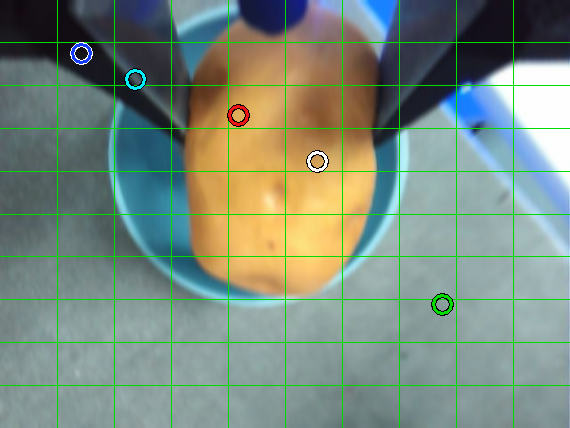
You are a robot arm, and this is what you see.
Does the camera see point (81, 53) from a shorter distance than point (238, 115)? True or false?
true
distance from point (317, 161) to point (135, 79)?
4.6 cm
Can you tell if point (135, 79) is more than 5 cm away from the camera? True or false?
true
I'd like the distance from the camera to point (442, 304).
23.6 cm
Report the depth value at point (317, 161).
9.8 cm
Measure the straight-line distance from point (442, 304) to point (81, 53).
22.4 cm
